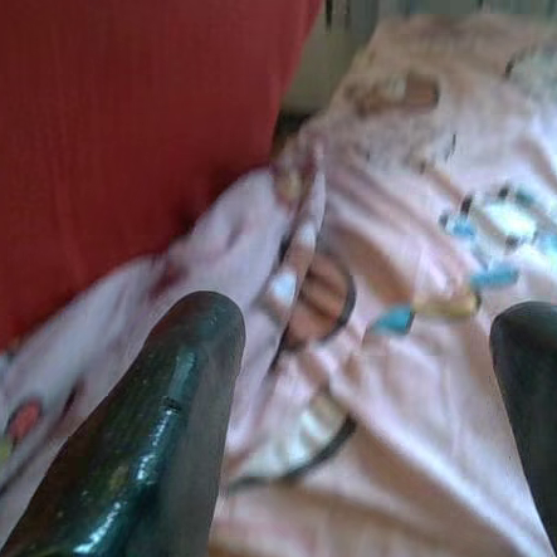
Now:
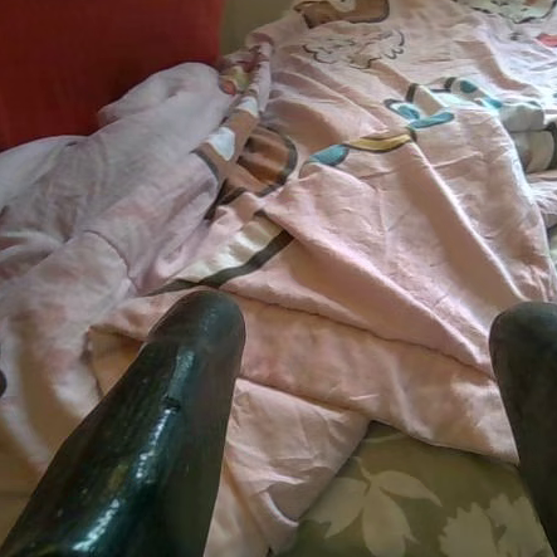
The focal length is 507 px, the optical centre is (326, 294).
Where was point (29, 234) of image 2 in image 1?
hidden
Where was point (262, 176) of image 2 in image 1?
[323, 315]
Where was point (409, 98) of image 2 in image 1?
[464, 212]
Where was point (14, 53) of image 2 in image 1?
[93, 220]
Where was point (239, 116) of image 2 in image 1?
[298, 252]
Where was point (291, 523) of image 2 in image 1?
out of view
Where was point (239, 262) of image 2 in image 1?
[306, 450]
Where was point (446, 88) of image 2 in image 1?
[502, 198]
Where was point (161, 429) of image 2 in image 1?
on the gripper
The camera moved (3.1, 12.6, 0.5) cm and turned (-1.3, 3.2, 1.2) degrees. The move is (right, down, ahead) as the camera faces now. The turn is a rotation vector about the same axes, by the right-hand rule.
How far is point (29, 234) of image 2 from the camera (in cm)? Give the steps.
In image 1: hidden, so can't triangulate
Depth by eye ≈ 36.5 cm
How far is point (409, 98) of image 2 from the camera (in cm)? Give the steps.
In image 1: (464, 212)
Lens distortion: small
With the camera's turn undone = (464, 212) rotated by (1.3, -3.2, -1.2) degrees = (433, 199)
Parallax in y = 199 - 98 = 101 px
Pixels from centre = 199 - 294 = -95 px
Depth = (focal length * move down - pixels from centre * move ahead) / parallax = (507 * 12.6 - (-95) * 0.5) / 101 = (6388.2 - (-47.5)) / 101 = 6435.7 / 101 = 63.7 cm
